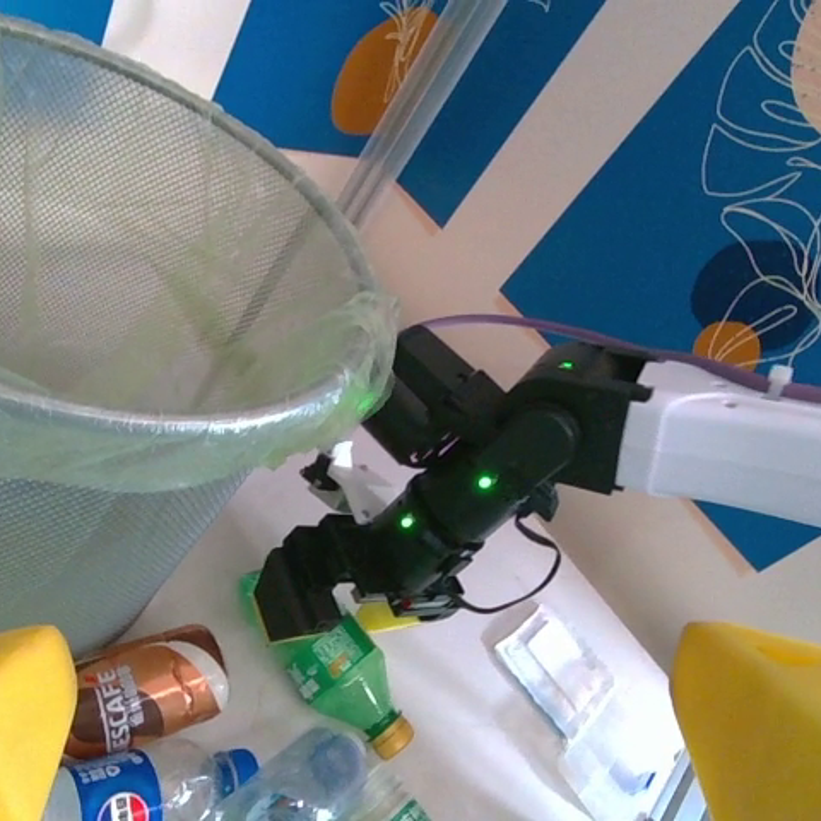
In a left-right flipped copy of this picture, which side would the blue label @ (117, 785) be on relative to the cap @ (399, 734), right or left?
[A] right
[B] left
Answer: [A]
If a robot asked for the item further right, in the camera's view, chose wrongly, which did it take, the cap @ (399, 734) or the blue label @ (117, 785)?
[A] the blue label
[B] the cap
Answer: [A]
